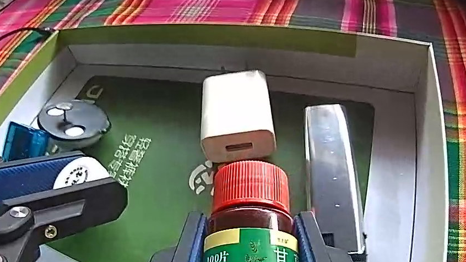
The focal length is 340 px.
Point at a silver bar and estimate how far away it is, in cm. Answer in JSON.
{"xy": [332, 165], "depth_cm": 13.9}
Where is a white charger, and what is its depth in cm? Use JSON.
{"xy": [238, 113], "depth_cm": 15.1}
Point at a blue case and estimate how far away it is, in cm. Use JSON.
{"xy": [26, 140], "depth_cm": 14.6}
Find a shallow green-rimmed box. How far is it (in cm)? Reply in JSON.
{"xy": [428, 121], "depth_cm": 13.4}
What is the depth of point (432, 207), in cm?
11.2
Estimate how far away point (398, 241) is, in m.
0.12
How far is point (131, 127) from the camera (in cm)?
18.5
